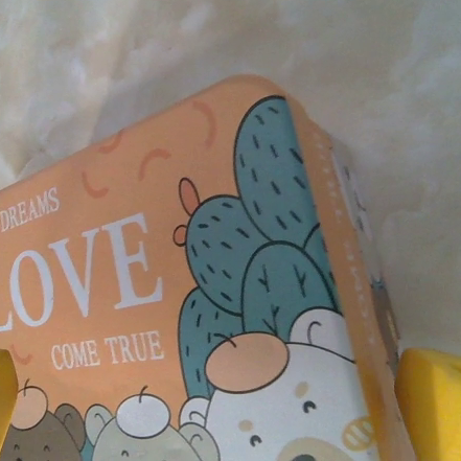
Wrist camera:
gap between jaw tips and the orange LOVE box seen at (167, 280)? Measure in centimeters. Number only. 2.5
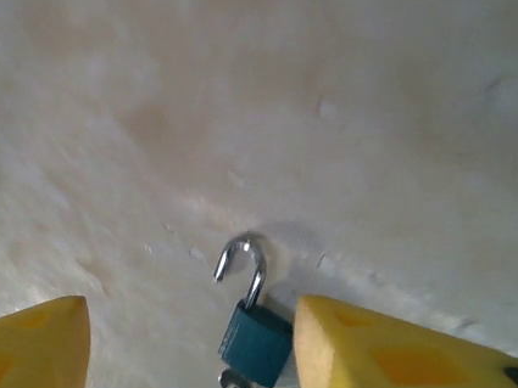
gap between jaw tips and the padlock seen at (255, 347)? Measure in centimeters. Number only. 9.7
